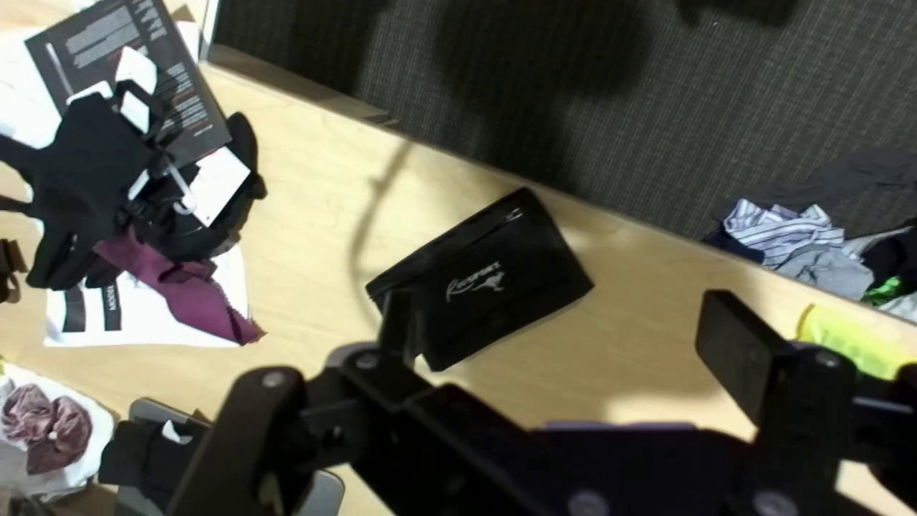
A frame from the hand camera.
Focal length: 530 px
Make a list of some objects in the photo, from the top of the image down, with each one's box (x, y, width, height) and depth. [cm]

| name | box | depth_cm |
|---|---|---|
| white paper tag | [115, 47, 43, 47] | 40.2 |
| white paper tag | [120, 91, 30, 43] | 41.5 |
| black cloth | [0, 94, 156, 196] | 42.6 |
| gray cloth | [715, 145, 202, 75] | 108.4 |
| white paper tag | [183, 147, 67, 80] | 43.5 |
| black zippered pouch | [366, 188, 228, 183] | 43.4 |
| striped cloth | [723, 199, 121, 70] | 106.2 |
| black cloth | [701, 229, 63, 35] | 113.1 |
| gray cloth | [777, 244, 96, 57] | 100.1 |
| yellow object | [798, 305, 119, 75] | 40.9 |
| black cloth | [98, 421, 109, 92] | 50.9 |

